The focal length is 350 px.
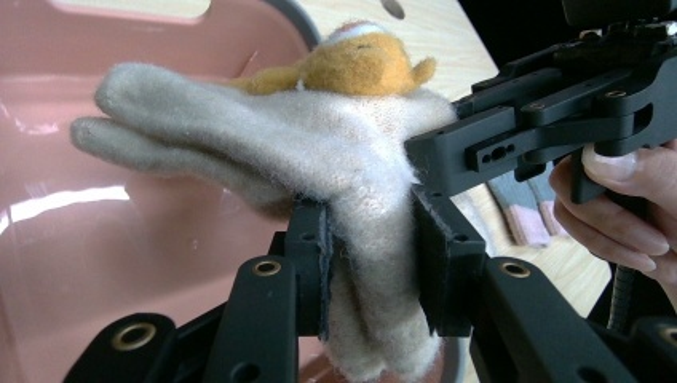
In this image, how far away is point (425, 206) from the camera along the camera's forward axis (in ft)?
0.27

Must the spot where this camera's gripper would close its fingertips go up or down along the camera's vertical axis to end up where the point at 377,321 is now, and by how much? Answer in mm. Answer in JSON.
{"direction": "down", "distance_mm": 26}

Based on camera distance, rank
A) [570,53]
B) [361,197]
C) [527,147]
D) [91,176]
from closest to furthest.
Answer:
1. [361,197]
2. [527,147]
3. [570,53]
4. [91,176]

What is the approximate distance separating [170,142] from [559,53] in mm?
172

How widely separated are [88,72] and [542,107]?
0.25 metres

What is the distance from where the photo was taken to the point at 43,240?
179mm

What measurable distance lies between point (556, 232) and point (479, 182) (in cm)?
45.8

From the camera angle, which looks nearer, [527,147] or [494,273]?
[494,273]

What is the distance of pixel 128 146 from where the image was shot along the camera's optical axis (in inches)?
3.88

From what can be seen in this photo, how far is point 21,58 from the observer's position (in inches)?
7.51

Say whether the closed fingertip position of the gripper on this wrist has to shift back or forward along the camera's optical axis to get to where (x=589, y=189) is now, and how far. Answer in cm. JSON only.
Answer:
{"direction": "forward", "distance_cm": 5.1}

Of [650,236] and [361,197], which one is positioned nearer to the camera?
[361,197]

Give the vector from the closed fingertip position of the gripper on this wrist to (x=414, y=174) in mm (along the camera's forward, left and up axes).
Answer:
(9, -17, 13)

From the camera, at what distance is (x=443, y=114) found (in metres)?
0.14

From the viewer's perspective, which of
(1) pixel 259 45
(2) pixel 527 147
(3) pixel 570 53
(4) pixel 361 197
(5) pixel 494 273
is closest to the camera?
(5) pixel 494 273

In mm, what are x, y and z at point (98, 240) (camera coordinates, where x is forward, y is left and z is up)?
(193, 135, -27)

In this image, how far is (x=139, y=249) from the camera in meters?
0.20

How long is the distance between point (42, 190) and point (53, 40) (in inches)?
3.28

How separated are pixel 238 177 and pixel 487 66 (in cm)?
65.7

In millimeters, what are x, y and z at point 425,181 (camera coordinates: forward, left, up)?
(124, -31, 4)

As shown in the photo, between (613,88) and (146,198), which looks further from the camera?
(146,198)

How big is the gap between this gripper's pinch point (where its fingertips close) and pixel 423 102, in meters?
0.05

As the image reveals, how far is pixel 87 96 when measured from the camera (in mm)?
217

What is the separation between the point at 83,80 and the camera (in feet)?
0.72

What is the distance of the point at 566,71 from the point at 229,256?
21.5 centimetres

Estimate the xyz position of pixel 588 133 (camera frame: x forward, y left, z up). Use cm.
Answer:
(12.3, -8.9, 2.1)

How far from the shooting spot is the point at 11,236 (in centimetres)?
17.2
